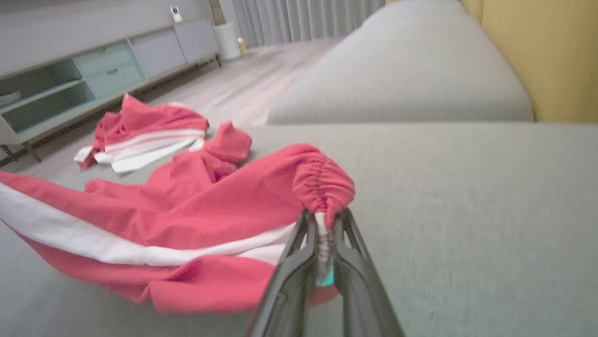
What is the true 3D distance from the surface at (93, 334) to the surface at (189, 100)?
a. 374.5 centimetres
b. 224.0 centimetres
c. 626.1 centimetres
b. 224.0 centimetres
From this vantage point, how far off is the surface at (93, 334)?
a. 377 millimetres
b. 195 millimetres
b. 195 millimetres
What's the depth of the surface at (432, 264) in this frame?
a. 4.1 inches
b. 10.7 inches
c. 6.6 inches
c. 6.6 inches
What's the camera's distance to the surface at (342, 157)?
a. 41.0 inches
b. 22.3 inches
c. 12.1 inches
c. 12.1 inches
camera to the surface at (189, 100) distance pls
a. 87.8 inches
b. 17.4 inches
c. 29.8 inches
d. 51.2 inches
a. 87.8 inches
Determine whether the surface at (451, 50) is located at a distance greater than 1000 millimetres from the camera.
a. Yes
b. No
b. No
